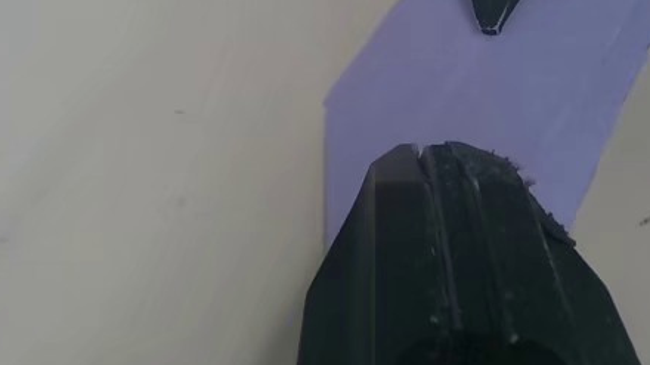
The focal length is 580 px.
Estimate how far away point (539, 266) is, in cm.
6.3
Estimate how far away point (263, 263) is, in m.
0.15
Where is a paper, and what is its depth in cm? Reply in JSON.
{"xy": [536, 92], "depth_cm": 14.3}
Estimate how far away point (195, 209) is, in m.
0.16
